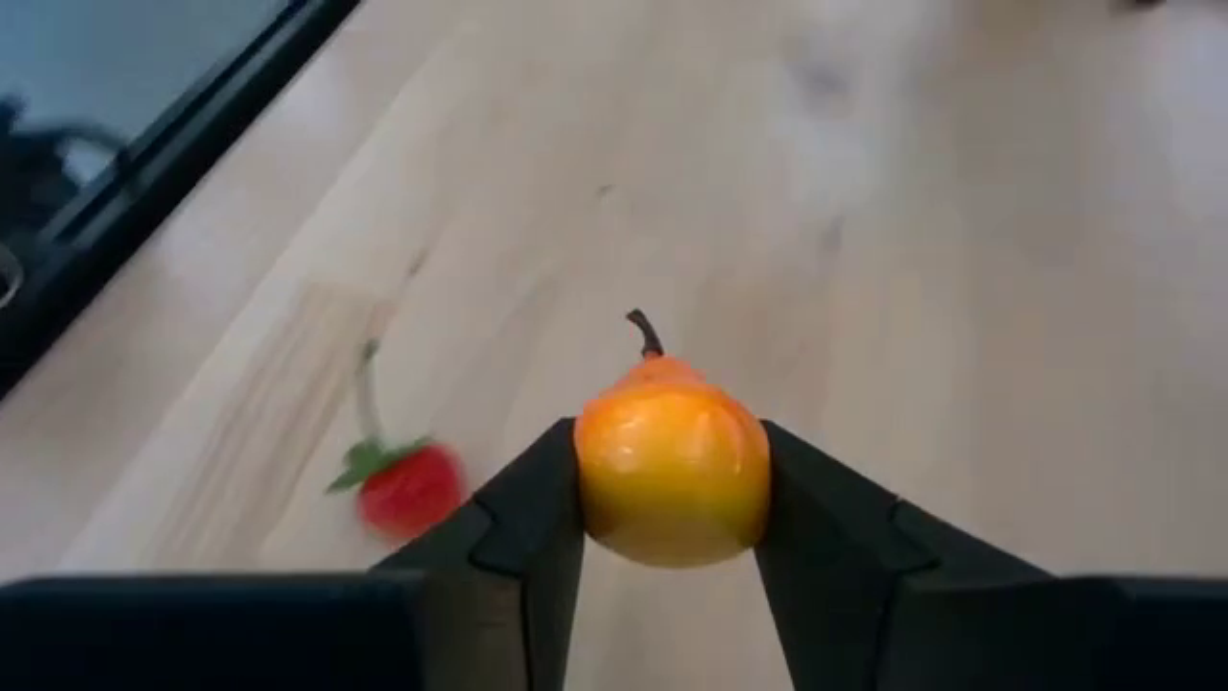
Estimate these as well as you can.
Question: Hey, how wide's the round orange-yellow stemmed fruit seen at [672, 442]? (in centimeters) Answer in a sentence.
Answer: For the round orange-yellow stemmed fruit seen at [672, 442], the width is 3.2 centimeters.

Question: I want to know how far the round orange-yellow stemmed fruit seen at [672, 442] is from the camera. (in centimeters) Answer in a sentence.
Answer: The z-distance from the camera to the round orange-yellow stemmed fruit seen at [672, 442] is 8.9 centimeters.

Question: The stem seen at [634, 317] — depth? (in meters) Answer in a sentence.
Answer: The stem seen at [634, 317] has a depth from the camera of 0.202 meters.

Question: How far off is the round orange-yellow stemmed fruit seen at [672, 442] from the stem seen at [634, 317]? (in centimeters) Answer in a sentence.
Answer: As the crow flies, the stem seen at [634, 317] to the round orange-yellow stemmed fruit seen at [672, 442] is 11.5 centimeters.

